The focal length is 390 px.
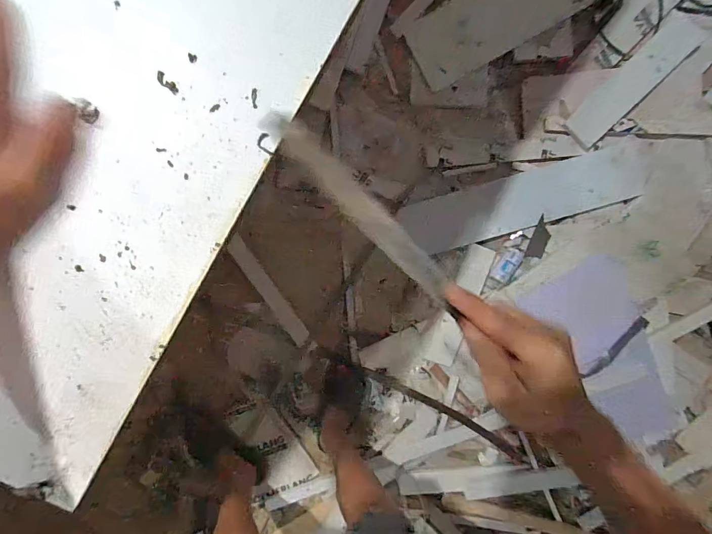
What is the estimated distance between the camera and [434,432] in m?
1.137

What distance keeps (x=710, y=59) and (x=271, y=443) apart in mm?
1558

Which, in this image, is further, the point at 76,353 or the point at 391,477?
the point at 391,477

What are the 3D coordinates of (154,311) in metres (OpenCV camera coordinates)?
(-0.150, 0.033, 0.291)

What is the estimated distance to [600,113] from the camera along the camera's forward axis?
3.502ft

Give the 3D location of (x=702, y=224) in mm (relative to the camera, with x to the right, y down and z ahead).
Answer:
(979, -121, 1105)

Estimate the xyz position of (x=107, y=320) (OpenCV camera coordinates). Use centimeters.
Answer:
(-18.4, 4.0, 29.0)

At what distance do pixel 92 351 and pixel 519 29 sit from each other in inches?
46.25

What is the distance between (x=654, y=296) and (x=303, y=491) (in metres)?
1.138

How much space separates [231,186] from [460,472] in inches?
46.47

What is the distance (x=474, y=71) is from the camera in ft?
3.344

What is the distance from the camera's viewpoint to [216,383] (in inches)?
43.15

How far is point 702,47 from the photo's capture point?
3.359 ft

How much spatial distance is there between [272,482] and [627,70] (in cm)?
151.2

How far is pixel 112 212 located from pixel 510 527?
139.9 cm

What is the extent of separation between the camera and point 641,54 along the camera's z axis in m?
1.078

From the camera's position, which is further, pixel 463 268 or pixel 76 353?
pixel 463 268

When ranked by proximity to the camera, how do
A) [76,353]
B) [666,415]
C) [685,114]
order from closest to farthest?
[76,353] → [685,114] → [666,415]

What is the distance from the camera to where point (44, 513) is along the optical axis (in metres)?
1.123

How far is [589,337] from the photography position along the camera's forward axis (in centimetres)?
140.1

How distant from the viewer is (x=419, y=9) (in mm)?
1044

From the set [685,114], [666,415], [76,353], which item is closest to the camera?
[76,353]

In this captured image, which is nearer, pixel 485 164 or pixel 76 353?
pixel 76 353
